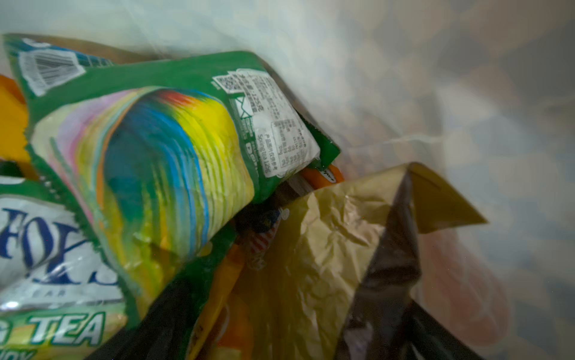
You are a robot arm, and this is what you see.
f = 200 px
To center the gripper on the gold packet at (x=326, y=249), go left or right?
right
